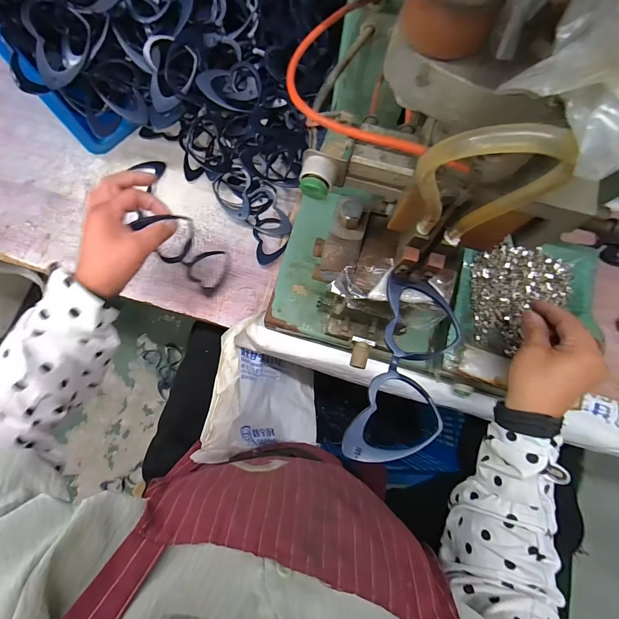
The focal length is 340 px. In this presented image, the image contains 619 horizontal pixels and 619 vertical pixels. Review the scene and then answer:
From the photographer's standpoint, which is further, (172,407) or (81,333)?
(172,407)

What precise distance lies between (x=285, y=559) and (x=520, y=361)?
279mm

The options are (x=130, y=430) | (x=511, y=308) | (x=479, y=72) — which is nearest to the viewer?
(x=479, y=72)

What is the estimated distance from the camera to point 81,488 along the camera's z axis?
3.344 ft

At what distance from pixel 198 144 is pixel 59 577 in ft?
1.753

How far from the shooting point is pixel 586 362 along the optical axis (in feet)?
1.059

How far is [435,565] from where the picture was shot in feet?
0.936

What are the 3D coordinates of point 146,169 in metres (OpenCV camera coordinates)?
(-0.249, -0.211, 0.491)

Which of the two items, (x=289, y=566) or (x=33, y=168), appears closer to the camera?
(x=289, y=566)

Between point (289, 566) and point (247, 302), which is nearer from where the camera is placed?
point (289, 566)

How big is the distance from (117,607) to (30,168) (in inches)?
23.32

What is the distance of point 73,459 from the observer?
1.038 metres

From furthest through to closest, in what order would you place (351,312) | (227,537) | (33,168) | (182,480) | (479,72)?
(33,168)
(351,312)
(182,480)
(227,537)
(479,72)

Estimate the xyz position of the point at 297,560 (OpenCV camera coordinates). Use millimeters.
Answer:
(-10, 175, 231)

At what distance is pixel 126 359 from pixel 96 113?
966 mm

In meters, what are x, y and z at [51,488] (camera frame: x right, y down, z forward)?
(-0.212, 0.147, 0.255)

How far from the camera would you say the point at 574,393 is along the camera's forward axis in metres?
0.328

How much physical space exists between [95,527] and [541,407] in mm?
371

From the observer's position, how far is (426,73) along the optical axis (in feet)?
0.469

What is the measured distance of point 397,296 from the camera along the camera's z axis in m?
0.278

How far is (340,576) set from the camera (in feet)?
0.764

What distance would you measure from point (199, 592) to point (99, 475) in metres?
1.109

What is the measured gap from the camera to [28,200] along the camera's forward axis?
474mm
